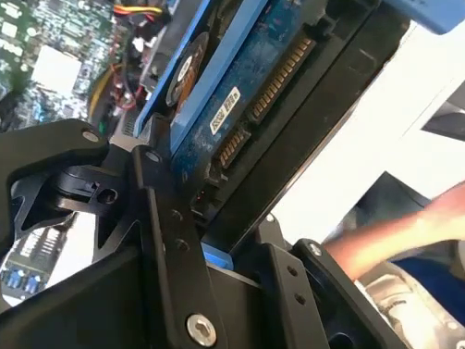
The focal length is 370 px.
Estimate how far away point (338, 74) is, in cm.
9.0
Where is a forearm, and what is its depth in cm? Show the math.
Location: (366, 247)
Endpoints: (375, 225), (389, 257)
Size in the image = √((389 - 375)² + (257 - 225)²) = 35 px
Real size ≈ 7.8 cm
Depth = focal length · real size / size in the image = 370 · 7.8 / 35 = 82.5 cm
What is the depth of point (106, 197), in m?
0.11
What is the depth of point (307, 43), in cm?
9.1
